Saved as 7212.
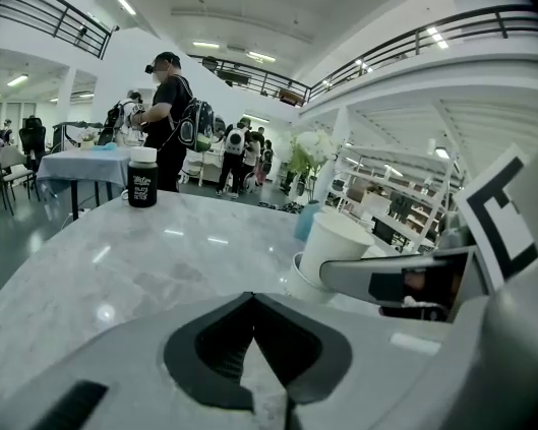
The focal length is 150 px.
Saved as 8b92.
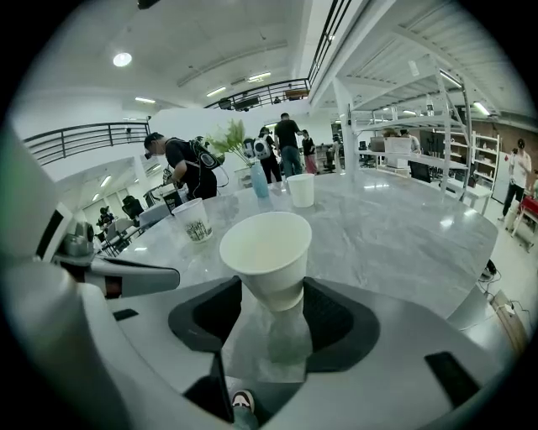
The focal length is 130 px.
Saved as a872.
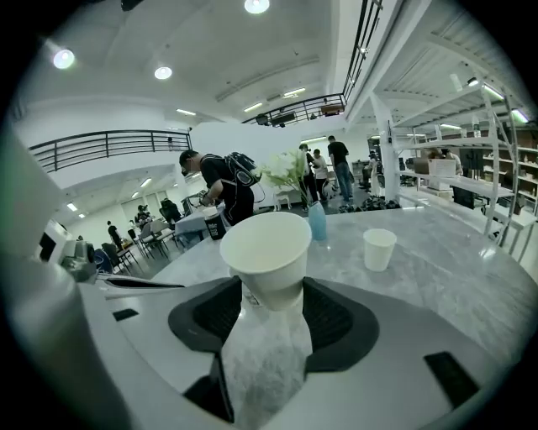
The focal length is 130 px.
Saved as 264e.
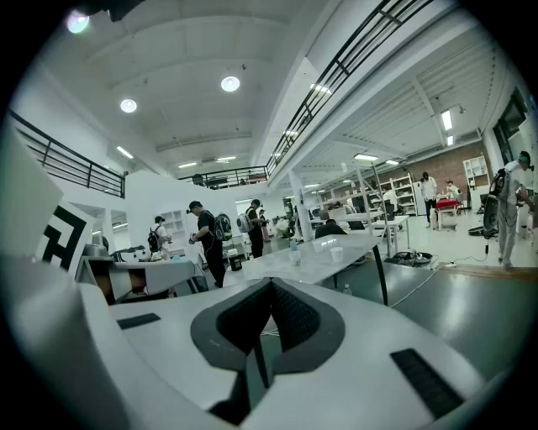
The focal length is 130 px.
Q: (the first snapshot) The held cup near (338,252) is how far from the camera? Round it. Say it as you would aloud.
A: fourteen centimetres
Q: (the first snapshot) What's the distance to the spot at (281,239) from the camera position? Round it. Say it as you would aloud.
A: forty-three centimetres
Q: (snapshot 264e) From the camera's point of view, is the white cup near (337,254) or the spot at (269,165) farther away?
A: the spot at (269,165)
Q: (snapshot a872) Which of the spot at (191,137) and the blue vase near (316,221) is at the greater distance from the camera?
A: the spot at (191,137)
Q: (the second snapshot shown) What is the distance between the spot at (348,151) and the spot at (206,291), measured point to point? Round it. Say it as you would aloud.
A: three hundred six centimetres
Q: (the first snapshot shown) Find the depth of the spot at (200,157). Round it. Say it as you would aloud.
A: two hundred eighty-three centimetres
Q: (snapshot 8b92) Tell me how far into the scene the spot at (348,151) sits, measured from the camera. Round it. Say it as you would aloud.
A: two hundred twenty-five centimetres
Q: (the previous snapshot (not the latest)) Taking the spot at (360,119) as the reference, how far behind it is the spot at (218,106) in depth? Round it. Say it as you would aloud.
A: one hundred twenty-five centimetres
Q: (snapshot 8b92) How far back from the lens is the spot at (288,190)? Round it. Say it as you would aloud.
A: forty-seven centimetres
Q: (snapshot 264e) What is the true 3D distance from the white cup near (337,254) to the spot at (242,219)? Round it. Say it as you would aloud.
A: two hundred thirty centimetres
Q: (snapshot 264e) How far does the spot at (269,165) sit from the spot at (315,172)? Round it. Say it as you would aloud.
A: two hundred twenty-seven centimetres
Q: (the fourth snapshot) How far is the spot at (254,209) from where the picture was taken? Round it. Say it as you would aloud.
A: two hundred eighty-three centimetres
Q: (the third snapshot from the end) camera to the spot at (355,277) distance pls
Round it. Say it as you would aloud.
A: twelve centimetres
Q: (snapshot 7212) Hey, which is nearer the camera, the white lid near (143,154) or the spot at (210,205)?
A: the white lid near (143,154)
